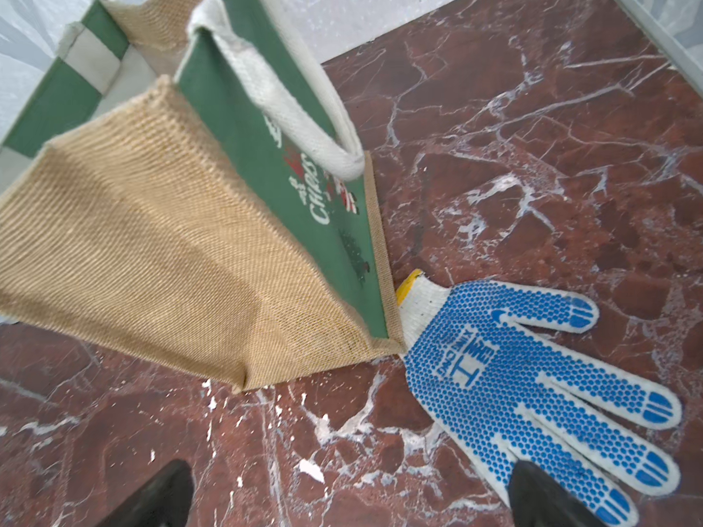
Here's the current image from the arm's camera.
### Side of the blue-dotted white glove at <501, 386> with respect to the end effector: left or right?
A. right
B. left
A

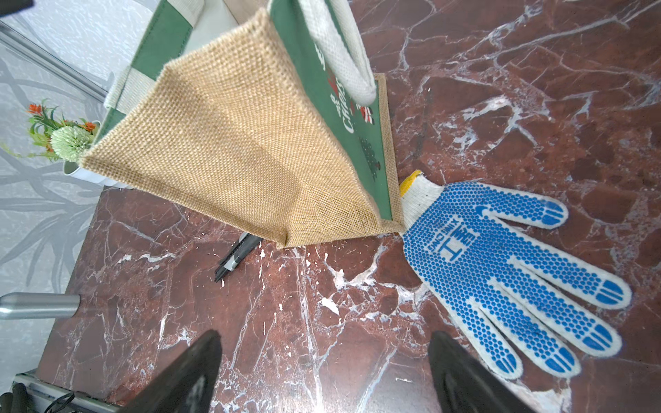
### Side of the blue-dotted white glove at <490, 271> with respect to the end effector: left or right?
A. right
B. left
A

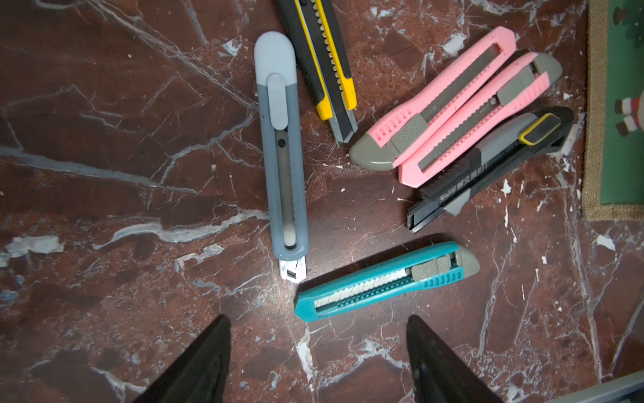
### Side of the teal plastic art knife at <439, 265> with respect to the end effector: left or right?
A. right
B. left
A

